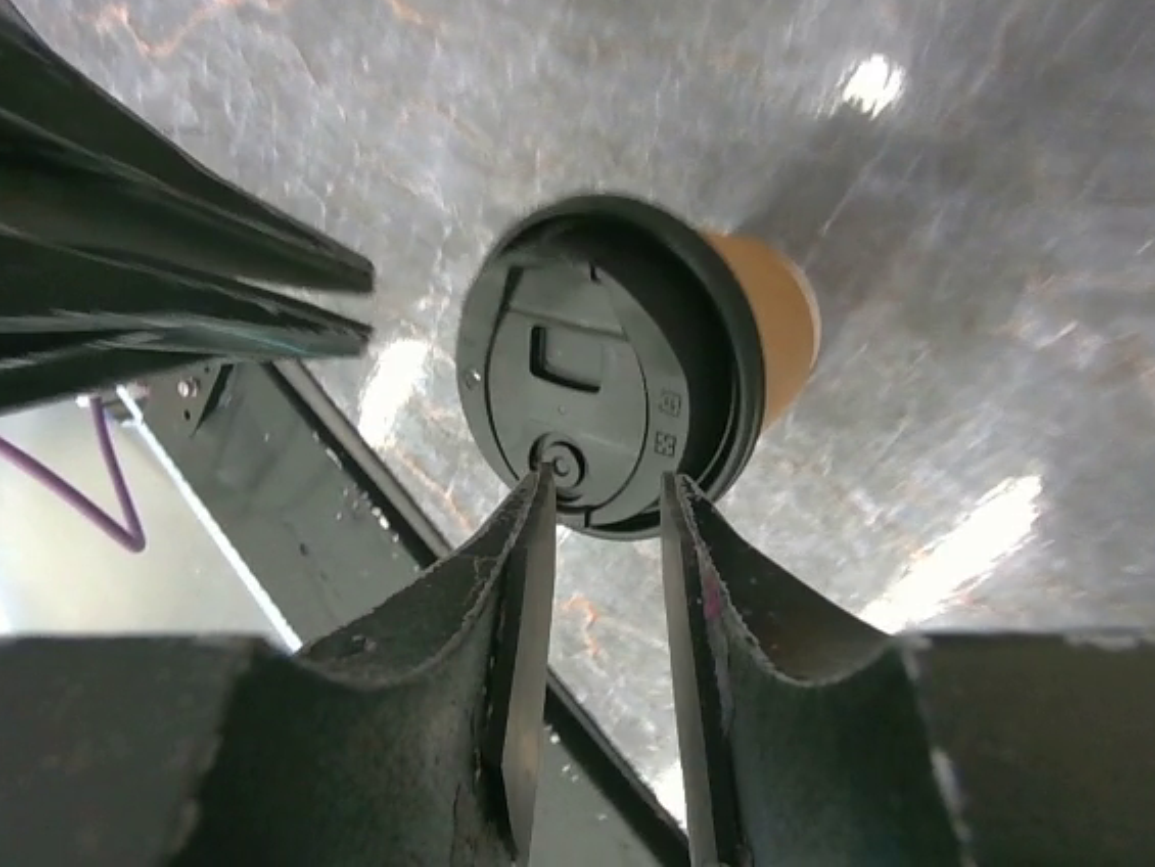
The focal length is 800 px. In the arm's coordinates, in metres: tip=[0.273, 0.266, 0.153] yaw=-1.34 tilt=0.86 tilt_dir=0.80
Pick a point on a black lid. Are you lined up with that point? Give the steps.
Black lid: at (610, 350)
Where the gripper would land, going straight down: (698, 444)
Error right in the image ≈ -0.021 m
Error up in the image ≈ 0.020 m
Image right, in the arm's axes = (cos(yaw), sin(yaw)) = (cos(-1.34), sin(-1.34)) = (0.229, -0.973)
Image up, in the arm's axes = (-sin(yaw), cos(yaw)) = (0.973, 0.229)
Move = error right · image right + error up · image up = -0.021 · (0.229, -0.973) + 0.020 · (0.973, 0.229) = (0.015, 0.025) m
Goal = tip + move = (0.273, 0.266) + (0.015, 0.025) = (0.288, 0.291) m
Length of the move = √(0.015² + 0.025²) = 0.029 m
Lined up (within 0.02 m)? 0.029 ≥ 0.02, so no
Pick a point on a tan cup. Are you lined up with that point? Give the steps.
Tan cup: at (777, 293)
Where the gripper would land, going straight down: (698, 444)
Error right in the image ≈ -0.005 m (measured in the arm's xy plane; from this camera angle, the point appears right of the landing spot)
Error up in the image ≈ 0.031 m
Image right, in the arm's axes = (cos(yaw), sin(yaw)) = (cos(-1.34), sin(-1.34)) = (0.229, -0.973)
Image up, in the arm's axes = (-sin(yaw), cos(yaw)) = (0.973, 0.229)
Move = error right · image right + error up · image up = -0.005 · (0.229, -0.973) + 0.031 · (0.973, 0.229) = (0.029, 0.012) m
Goal = tip + move = (0.273, 0.266) + (0.029, 0.012) = (0.302, 0.278) m
Length of the move = √(0.029² + 0.012²) = 0.031 m
Lined up (within 0.02 m)? 0.031 ≥ 0.02, so no
